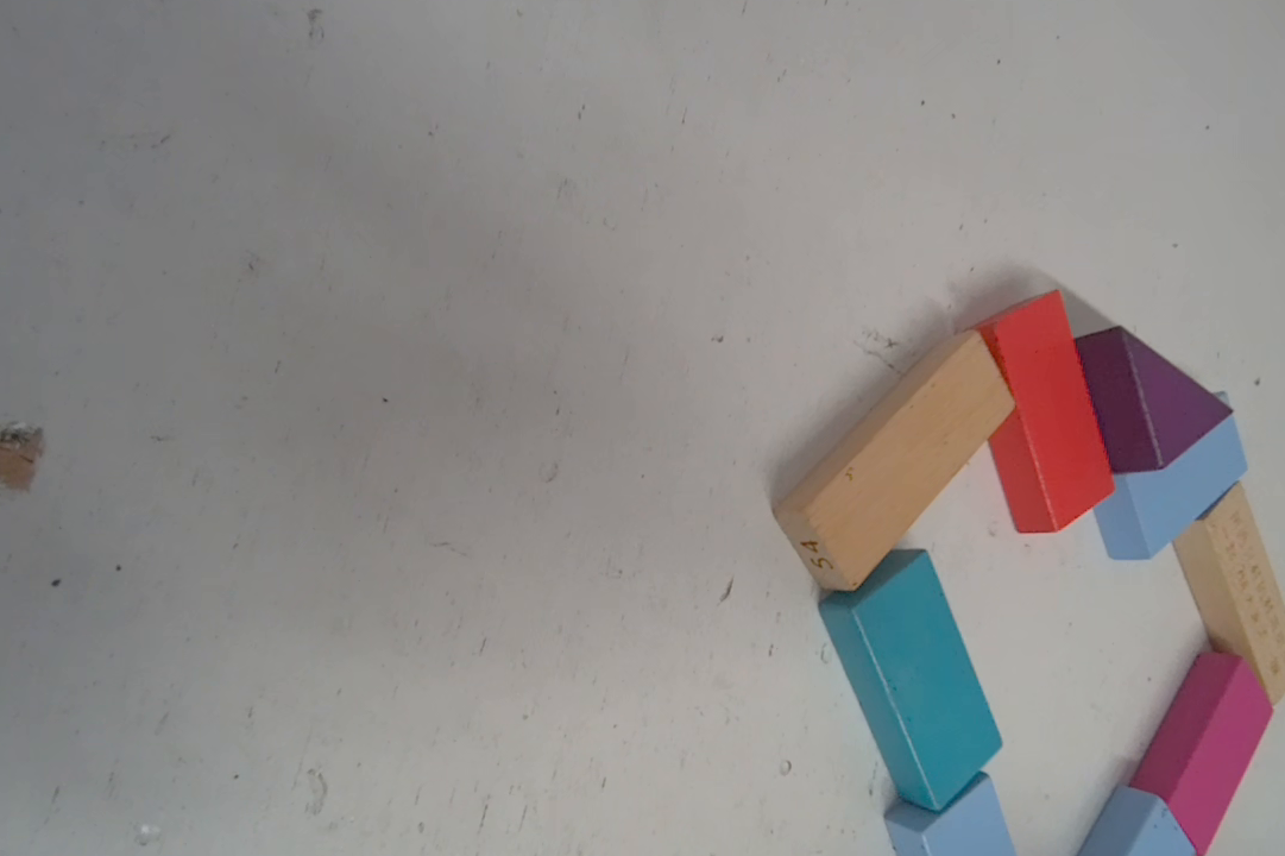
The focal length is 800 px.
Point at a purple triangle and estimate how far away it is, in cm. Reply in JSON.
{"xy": [1156, 409], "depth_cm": 23.5}
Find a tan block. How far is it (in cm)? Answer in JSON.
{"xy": [870, 489], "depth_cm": 20.9}
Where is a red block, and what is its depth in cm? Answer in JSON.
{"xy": [1052, 464], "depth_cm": 23.7}
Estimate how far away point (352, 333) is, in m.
0.165
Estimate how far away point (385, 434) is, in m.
0.167
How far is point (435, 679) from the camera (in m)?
0.170
